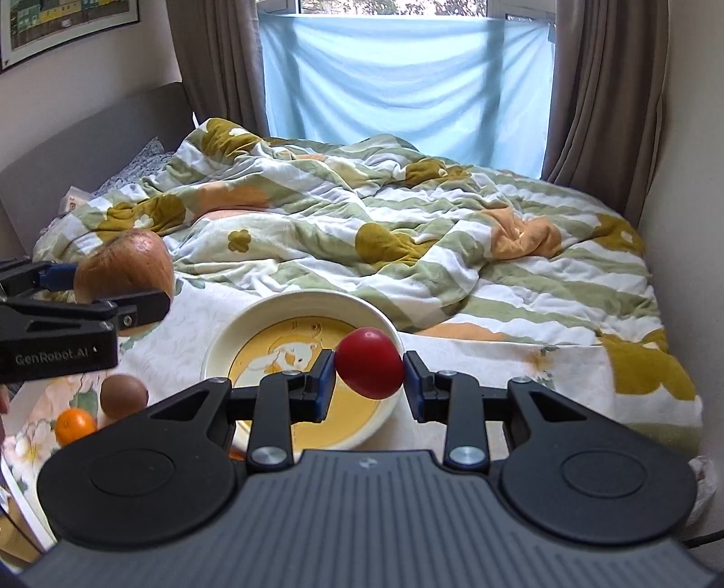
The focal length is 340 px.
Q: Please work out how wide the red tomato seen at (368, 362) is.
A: Roughly 3.1 centimetres.
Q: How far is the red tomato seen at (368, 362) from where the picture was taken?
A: 13.1 centimetres or so.
